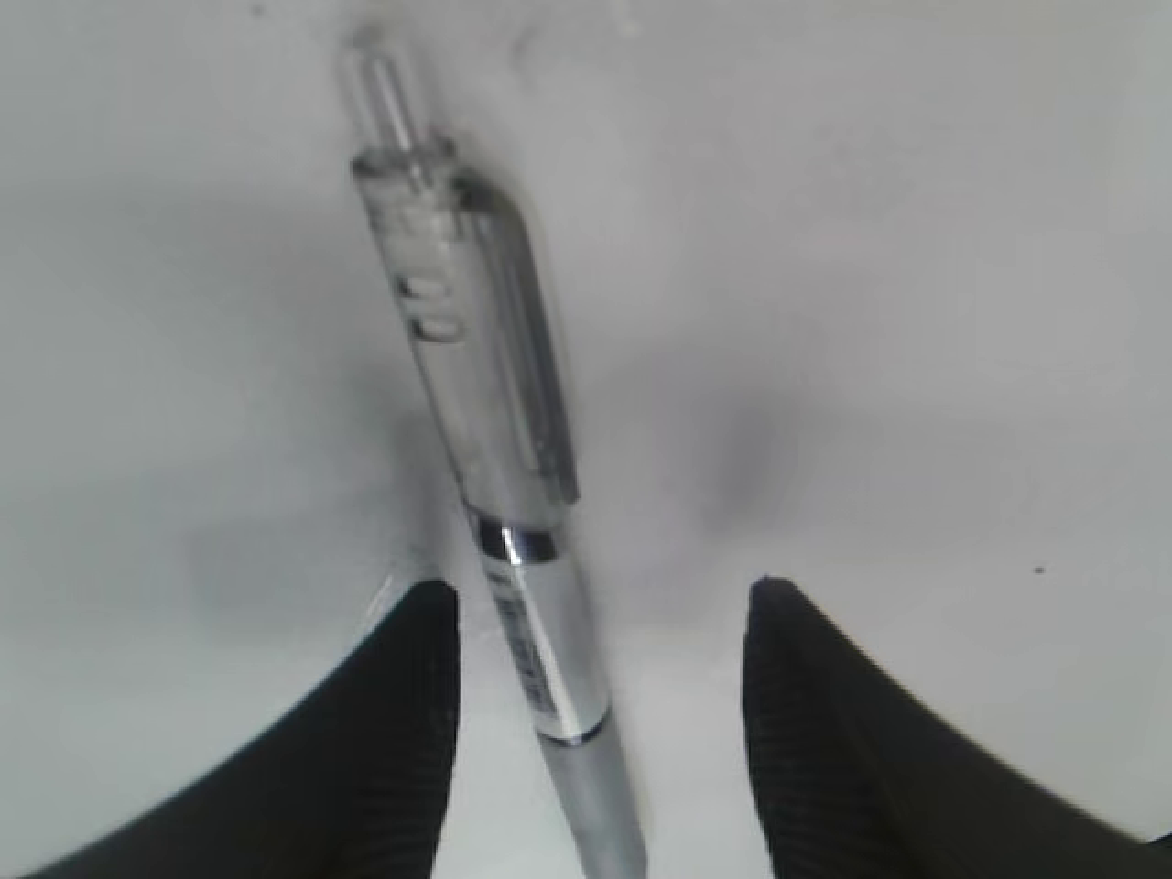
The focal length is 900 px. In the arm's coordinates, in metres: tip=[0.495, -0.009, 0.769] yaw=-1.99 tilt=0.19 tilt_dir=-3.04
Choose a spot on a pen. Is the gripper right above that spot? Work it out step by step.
Pen: at (482, 460)
Spot straight below the gripper: (601, 630)
Gap right in the image ≈ -0.014 m
Gap up in the image ≈ 0.030 m
Image right, in the arm's axes = (cos(yaw), sin(yaw)) = (cos(-1.99), sin(-1.99)) = (-0.407, -0.913)
Image up, in the arm's axes = (-sin(yaw), cos(yaw)) = (0.913, -0.407)
Move = gap right * image right + gap up * image up = -0.014 * (-0.407, -0.913) + 0.030 * (0.913, -0.407) = (0.033, 0.001) m
Target = tip + move = (0.495, -0.009) + (0.033, 0.001) = (0.528, -0.008) m
Length of the move = sqrt(0.033^2 + 0.001^2) = 0.033 m
Lined up (within 0.02 m)? 0.033 >= 0.02, so no
